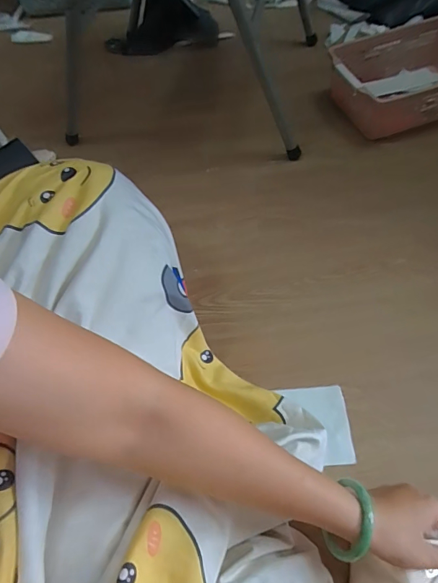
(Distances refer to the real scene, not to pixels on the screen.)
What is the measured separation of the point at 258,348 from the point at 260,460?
10.72 inches

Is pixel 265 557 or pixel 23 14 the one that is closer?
pixel 265 557

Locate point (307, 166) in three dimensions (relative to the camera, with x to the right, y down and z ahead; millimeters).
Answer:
(173, -242, 751)

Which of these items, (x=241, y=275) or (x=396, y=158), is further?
(x=396, y=158)

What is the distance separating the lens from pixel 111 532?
345 mm

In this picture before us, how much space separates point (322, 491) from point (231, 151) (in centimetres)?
63.3

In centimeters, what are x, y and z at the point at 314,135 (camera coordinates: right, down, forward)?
(19.8, -32.2, 80.2)

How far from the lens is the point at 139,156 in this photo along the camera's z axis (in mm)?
846

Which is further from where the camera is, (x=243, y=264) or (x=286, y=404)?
(x=243, y=264)

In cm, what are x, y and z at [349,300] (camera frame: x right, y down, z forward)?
(20.3, 1.4, 59.6)

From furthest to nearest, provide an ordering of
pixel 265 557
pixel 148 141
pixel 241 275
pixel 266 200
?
1. pixel 148 141
2. pixel 266 200
3. pixel 241 275
4. pixel 265 557

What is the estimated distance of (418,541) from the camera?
345 millimetres

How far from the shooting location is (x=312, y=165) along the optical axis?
2.472 ft

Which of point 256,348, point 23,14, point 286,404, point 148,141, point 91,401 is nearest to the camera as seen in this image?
point 91,401

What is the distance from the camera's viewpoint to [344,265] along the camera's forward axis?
62.9 cm

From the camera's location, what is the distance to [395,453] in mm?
485

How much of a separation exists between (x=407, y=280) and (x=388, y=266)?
3.8 centimetres

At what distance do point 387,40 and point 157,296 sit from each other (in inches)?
30.08

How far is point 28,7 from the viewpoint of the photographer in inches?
46.71

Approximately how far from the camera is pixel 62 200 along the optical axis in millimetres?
445

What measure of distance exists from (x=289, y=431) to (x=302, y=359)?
0.455ft

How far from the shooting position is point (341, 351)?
0.55 meters

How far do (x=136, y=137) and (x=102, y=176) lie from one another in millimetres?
496
